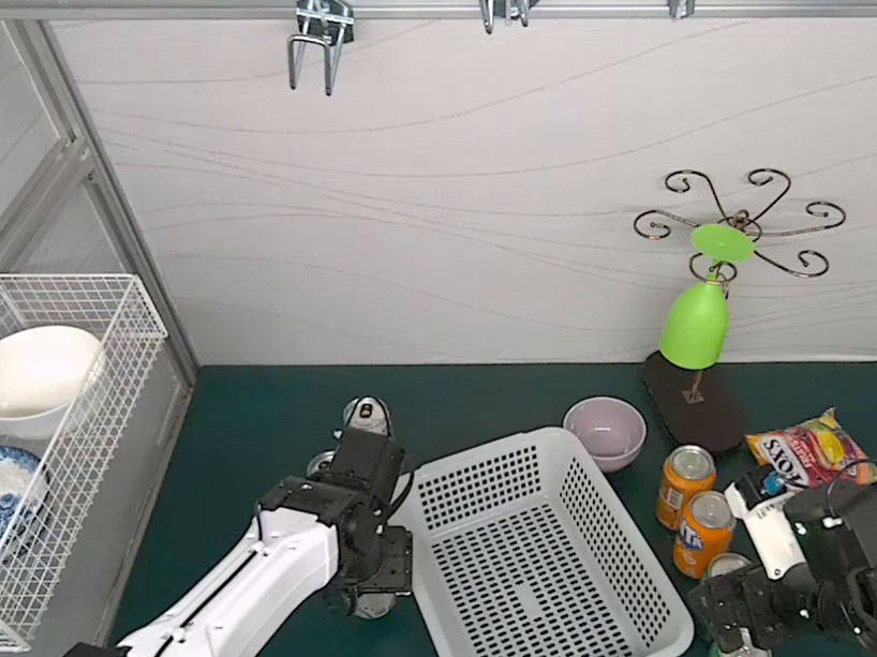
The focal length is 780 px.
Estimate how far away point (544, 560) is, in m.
1.017
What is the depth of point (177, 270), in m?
1.109
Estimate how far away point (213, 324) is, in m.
1.189
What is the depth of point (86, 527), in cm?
67.5
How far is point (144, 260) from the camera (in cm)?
107.8
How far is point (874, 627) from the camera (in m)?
0.540
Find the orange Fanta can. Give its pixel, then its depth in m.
(685, 469), 0.993 m
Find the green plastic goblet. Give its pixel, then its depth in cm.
(690, 337), 100.6 cm
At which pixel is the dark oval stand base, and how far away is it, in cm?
(693, 407), 118.6 cm
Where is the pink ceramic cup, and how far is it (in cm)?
(614, 431), 113.0 cm
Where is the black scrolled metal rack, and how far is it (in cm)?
(732, 237), 95.1 cm
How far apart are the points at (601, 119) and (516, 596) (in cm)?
60.2
